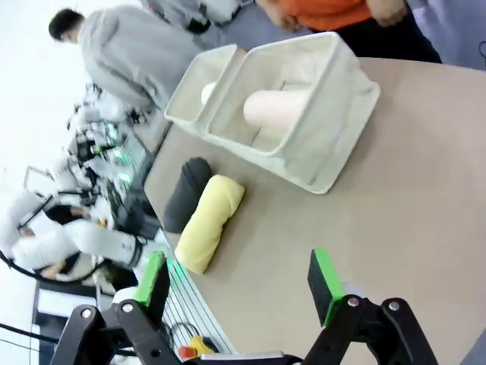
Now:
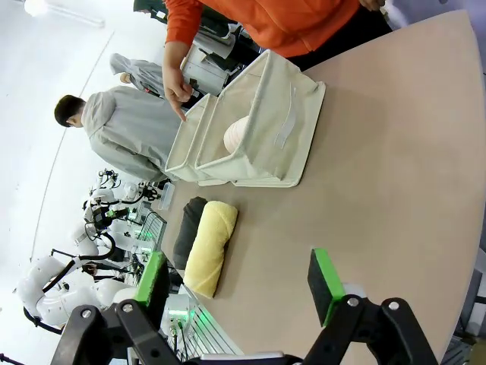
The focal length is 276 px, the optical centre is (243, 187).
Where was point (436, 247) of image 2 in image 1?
[448, 323]
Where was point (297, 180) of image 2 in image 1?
[326, 188]
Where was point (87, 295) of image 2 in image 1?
[65, 239]
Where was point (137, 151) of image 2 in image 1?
[133, 78]
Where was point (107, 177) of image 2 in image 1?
[93, 90]
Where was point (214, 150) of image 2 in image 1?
[230, 114]
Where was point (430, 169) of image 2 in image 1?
[470, 248]
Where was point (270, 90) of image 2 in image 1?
[327, 86]
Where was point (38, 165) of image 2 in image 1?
[25, 72]
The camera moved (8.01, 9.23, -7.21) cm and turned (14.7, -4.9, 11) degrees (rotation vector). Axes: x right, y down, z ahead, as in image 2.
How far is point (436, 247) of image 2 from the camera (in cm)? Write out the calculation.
Same point in image 1: (448, 323)
Lens distortion: too large to triangulate
Estimated depth ≈ 23.2 cm
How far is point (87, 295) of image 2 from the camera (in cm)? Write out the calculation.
Same point in image 1: (65, 239)
Lens distortion: too large to triangulate
Estimated depth ≈ 84.7 cm
